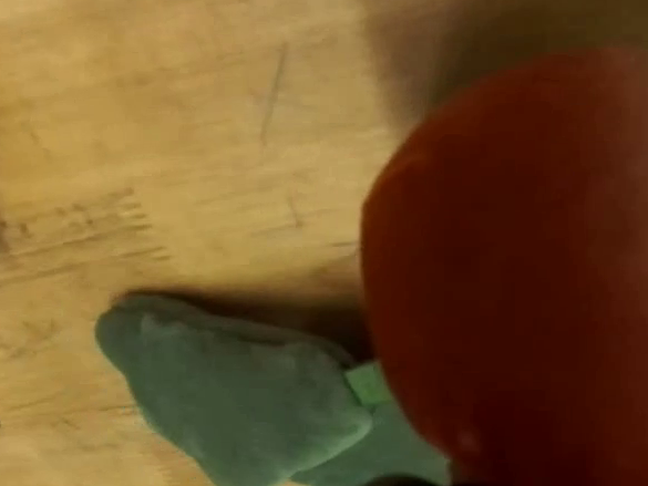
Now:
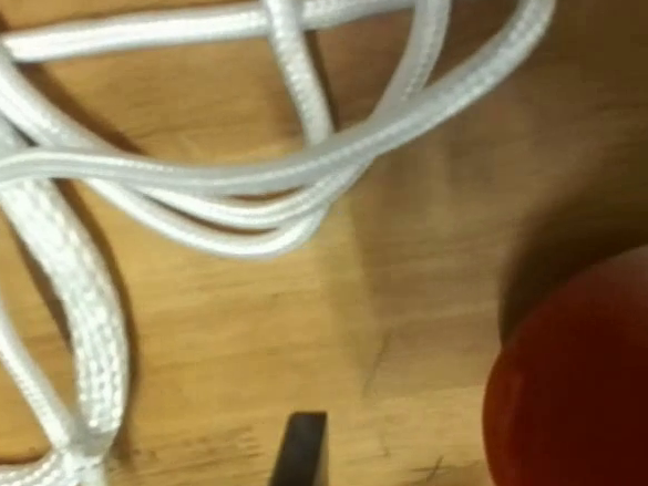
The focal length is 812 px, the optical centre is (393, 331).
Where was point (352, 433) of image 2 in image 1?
[254, 195]
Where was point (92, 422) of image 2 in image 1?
out of view
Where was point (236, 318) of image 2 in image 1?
[87, 29]
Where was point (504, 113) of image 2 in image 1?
out of view
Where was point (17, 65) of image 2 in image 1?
out of view
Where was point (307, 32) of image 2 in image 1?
out of view
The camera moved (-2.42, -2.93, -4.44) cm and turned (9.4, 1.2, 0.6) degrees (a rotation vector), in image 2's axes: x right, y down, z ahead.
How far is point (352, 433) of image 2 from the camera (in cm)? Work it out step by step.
Same point in image 1: (254, 195)
Lens distortion: small
Corrected for the turn = (254, 195) rotated by (-9.4, -1.2, -0.6) degrees = (238, 331)
Shift in x = 238 - 352 = -114 px
Pixels from centre = 238 - 393 = -155 px
Depth = (focal length * move right - pixels from centre * move ahead) / shift = (812 * (-2.42) - (-155) * (-4.44)) / (-114) = (-1965.04 - 688.2) / (-114) = -2653.24 / (-114) = 23.3 cm
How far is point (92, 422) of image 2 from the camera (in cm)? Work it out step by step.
Same point in image 1: out of view, so can't triangulate
Estimated depth: about 22.7 cm
